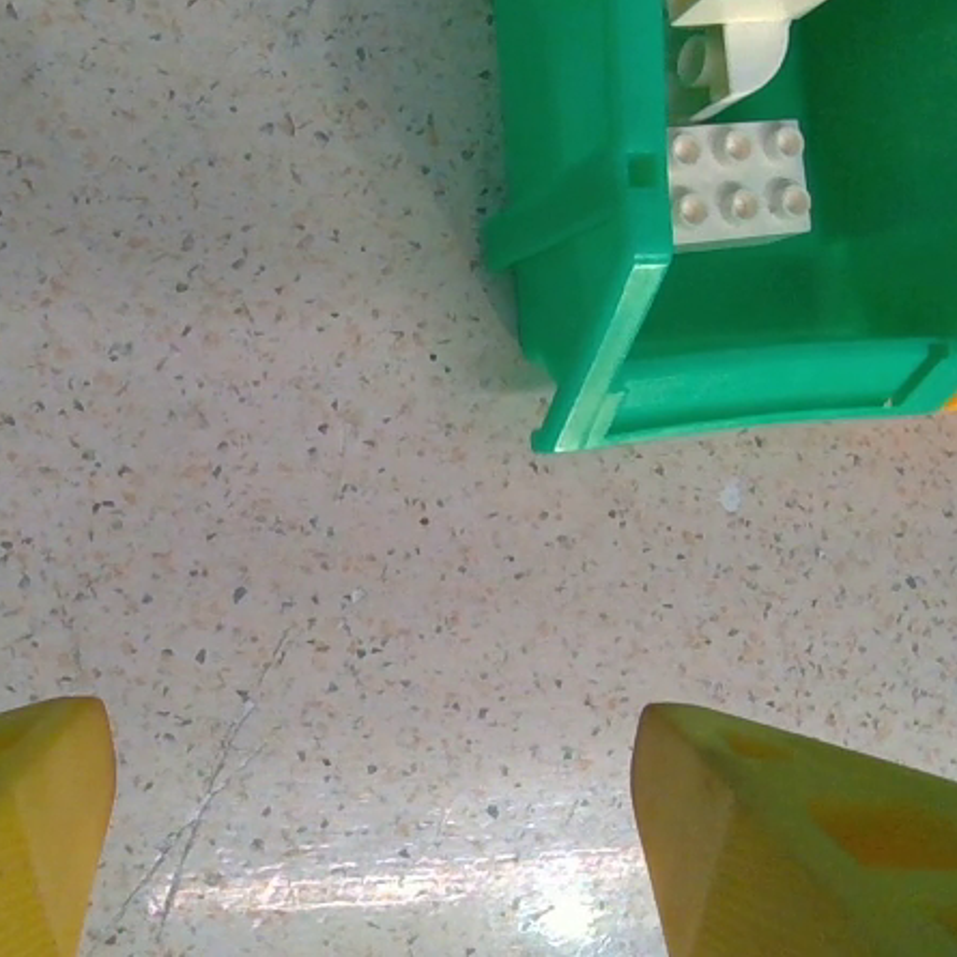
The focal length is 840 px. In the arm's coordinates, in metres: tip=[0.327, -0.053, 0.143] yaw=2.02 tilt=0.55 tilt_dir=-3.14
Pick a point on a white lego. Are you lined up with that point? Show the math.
White lego: at (738, 181)
Where the gripper would land: (246, 581)
Error right in the image: about 0.132 m
Error up in the image: about 0.107 m
Image right, in the arm's axes = (cos(yaw), sin(yaw)) = (cos(2.02), sin(2.02)) = (-0.434, 0.901)
Image up, in the arm's axes = (-sin(yaw), cos(yaw)) = (-0.901, -0.434)
Move = error right * image right + error up * image up = 0.132 * (-0.434, 0.901) + 0.107 * (-0.901, -0.434) = (-0.154, 0.072) m
New position = tip + move = (0.327, -0.053) + (-0.154, 0.072) = (0.173, 0.019) m
Length of the move = sqrt((-0.154)^2 + 0.072^2) = 0.170 m
Lined up (within 0.02 m)? 0.170 >= 0.02, so no
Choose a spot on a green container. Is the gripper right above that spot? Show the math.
Green container: at (910, 80)
Where the gripper would land: (246, 581)
Error right in the image: about 0.172 m
Error up in the image: about 0.133 m
Image right, in the arm's axes = (cos(yaw), sin(yaw)) = (cos(2.02), sin(2.02)) = (-0.434, 0.901)
Image up, in the arm's axes = (-sin(yaw), cos(yaw)) = (-0.901, -0.434)
Move = error right * image right + error up * image up = 0.172 * (-0.434, 0.901) + 0.133 * (-0.901, -0.434) = (-0.194, 0.097) m
New position = tip + move = (0.327, -0.053) + (-0.194, 0.097) = (0.133, 0.044) m
Length of the move = sqrt((-0.194)^2 + 0.097^2) = 0.217 m
Lined up (within 0.02 m)? 0.217 >= 0.02, so no
